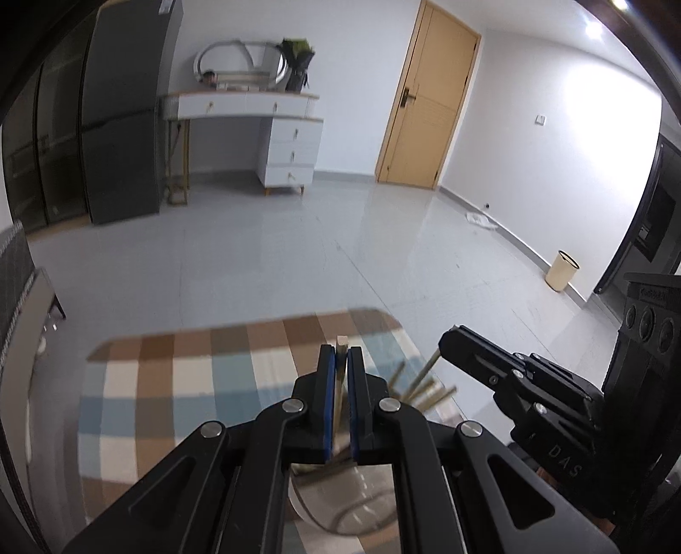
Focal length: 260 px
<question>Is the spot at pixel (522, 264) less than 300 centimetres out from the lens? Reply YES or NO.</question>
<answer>YES</answer>
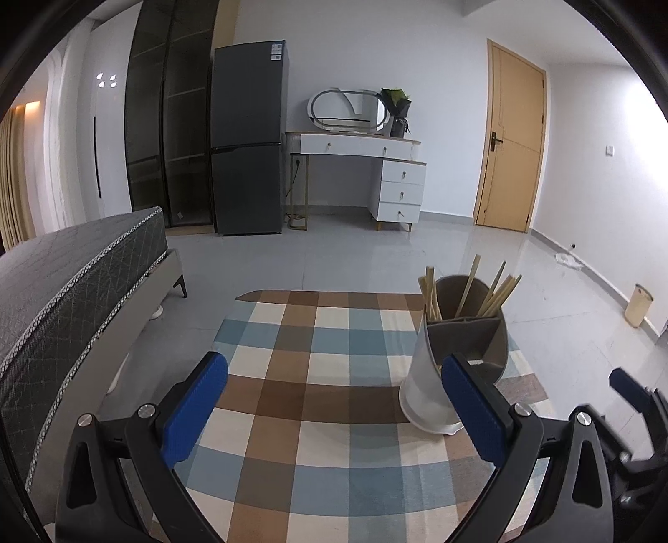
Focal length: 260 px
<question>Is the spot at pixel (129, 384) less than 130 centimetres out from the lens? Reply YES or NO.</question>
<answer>YES</answer>
